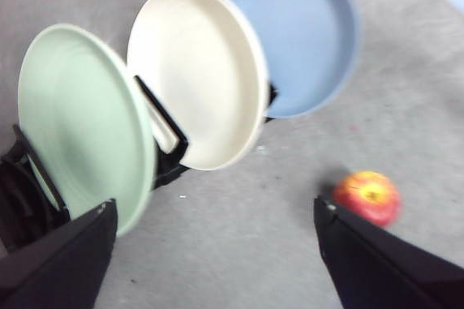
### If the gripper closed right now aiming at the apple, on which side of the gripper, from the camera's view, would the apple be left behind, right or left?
right

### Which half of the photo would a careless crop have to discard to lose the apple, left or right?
right

